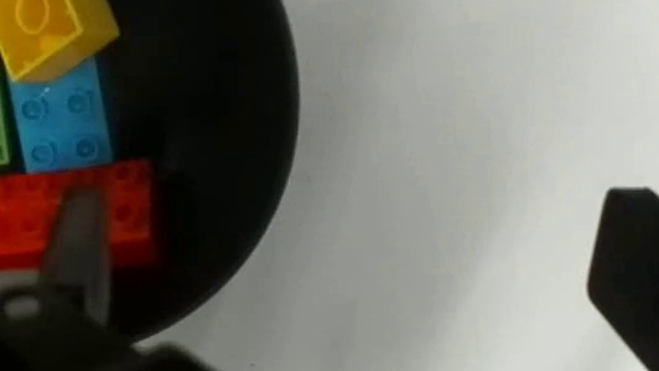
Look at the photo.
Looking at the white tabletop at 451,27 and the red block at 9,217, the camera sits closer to the red block.
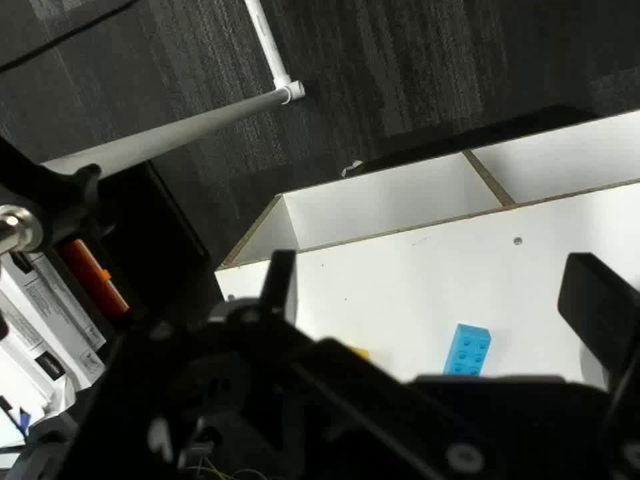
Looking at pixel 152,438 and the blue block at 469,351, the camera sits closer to pixel 152,438.
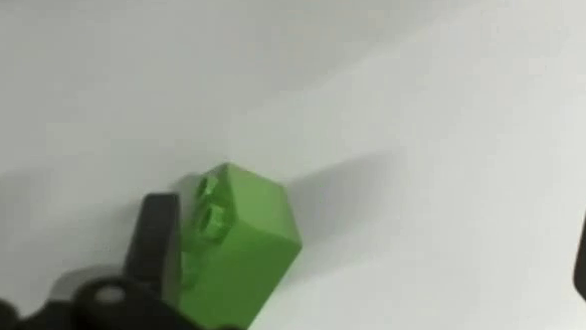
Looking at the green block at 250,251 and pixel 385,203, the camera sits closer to the green block at 250,251.
